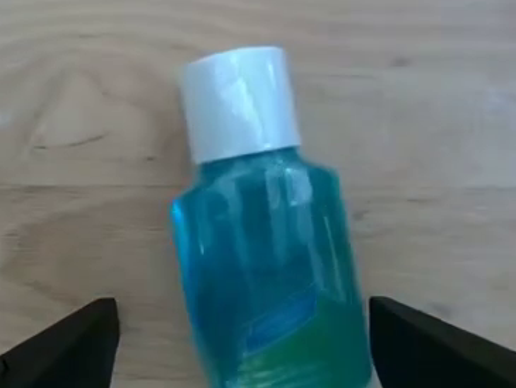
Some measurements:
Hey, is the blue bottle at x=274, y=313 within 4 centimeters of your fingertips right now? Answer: Yes
